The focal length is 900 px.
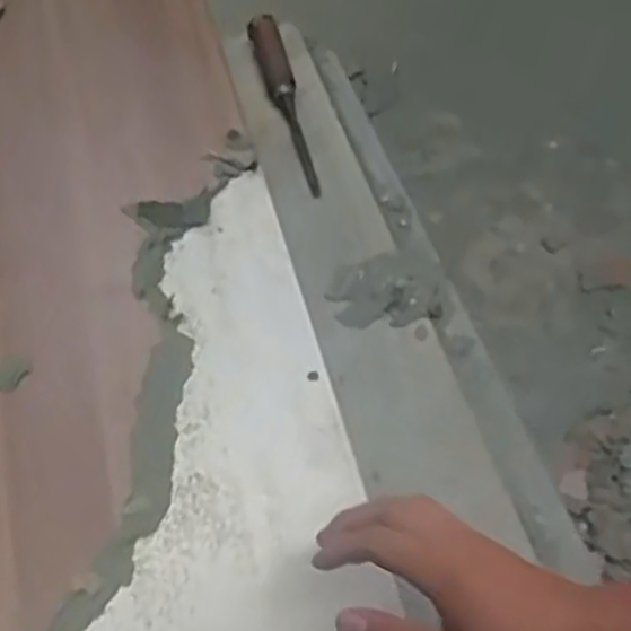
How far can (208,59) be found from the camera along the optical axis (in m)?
0.98

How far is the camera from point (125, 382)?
715mm

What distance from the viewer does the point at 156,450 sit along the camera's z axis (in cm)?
67.6

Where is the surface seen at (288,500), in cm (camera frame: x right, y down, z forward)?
(-2.0, 13.3, 64.1)

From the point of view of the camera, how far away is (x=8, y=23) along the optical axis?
1039 mm

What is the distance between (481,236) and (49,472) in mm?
1316

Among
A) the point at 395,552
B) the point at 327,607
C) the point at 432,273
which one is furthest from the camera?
the point at 432,273

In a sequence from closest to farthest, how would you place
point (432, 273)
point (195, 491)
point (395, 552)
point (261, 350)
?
point (395, 552), point (195, 491), point (261, 350), point (432, 273)

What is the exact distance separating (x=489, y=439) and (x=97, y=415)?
0.31 meters

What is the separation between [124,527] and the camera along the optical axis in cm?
63.6

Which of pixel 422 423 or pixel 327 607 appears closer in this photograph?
pixel 327 607

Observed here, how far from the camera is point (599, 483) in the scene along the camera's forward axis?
59.17 inches

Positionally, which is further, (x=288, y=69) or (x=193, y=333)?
(x=288, y=69)

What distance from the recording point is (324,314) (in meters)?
0.81

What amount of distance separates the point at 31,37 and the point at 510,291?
105.0 cm

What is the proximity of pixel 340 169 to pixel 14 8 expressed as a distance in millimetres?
445

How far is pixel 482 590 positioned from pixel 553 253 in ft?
4.79

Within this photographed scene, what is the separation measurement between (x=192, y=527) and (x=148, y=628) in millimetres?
78

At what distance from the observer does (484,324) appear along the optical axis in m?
1.70

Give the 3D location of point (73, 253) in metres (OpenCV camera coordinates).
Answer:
(-0.217, -0.056, 0.804)

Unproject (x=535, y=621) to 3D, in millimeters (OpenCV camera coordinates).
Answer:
(108, 150, 440)

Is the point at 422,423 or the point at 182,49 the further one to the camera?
the point at 182,49

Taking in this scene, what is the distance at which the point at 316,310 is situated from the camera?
81.3 cm
